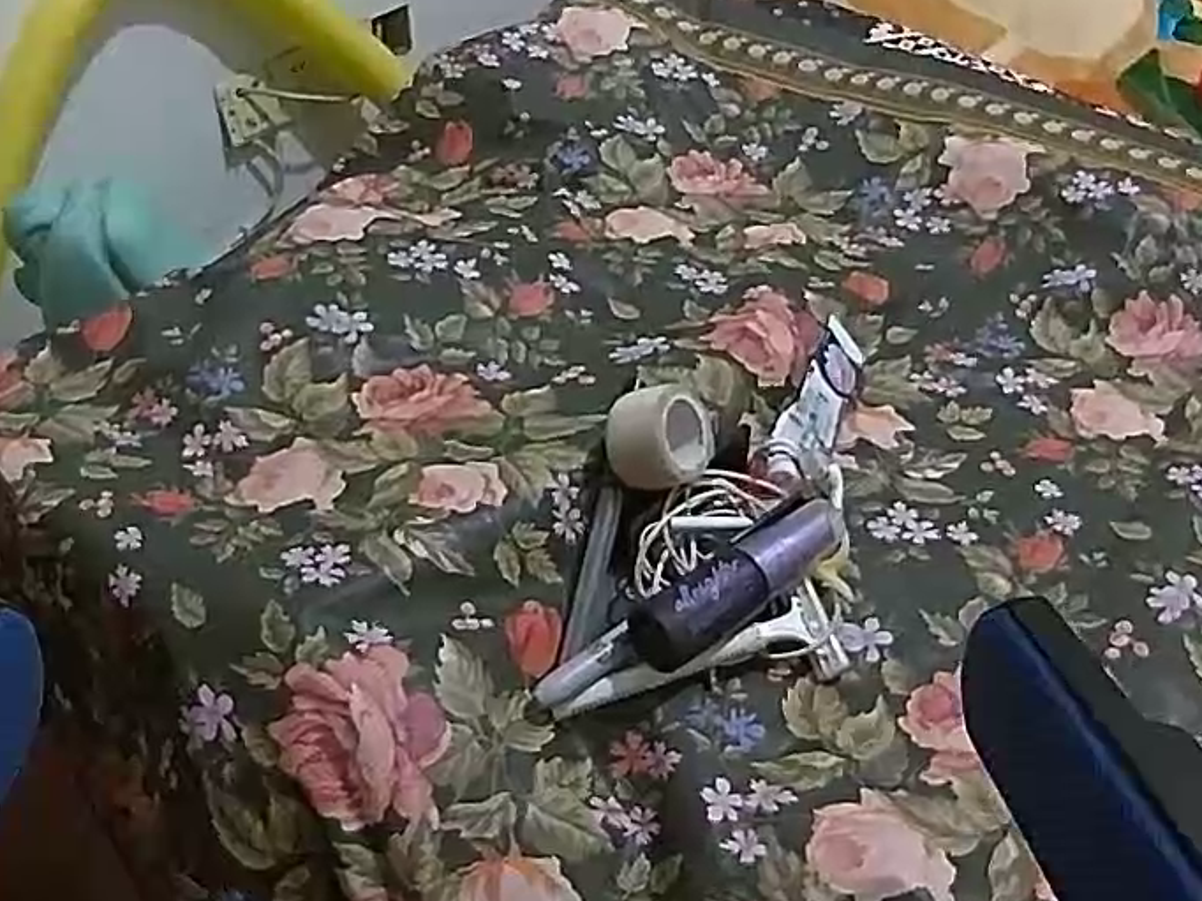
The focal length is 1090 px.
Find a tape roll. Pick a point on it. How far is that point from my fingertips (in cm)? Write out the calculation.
Where the fingertips would meet: at (503, 606), depth ≈ 12.9 cm
Tape roll: at (658, 434), depth ≈ 37.9 cm
Forward = object depth − fingertip depth = 37.9 − 12.9 = 25.0 cm
Right of the fingertips ≈ 5.6 cm
Down from the fingertips ≈ 0.9 cm
Distance = √(forward² + right² + down²) = √(25.0² + 5.6² + 0.9²) = 25.6 cm
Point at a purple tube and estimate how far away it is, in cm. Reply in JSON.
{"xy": [734, 579], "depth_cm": 34.2}
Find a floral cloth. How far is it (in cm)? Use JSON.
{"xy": [971, 552], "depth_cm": 38.8}
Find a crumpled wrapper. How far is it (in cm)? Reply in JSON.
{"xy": [822, 394], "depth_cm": 45.8}
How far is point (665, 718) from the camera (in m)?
0.337
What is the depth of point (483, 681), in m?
0.342
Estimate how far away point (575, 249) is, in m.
0.551
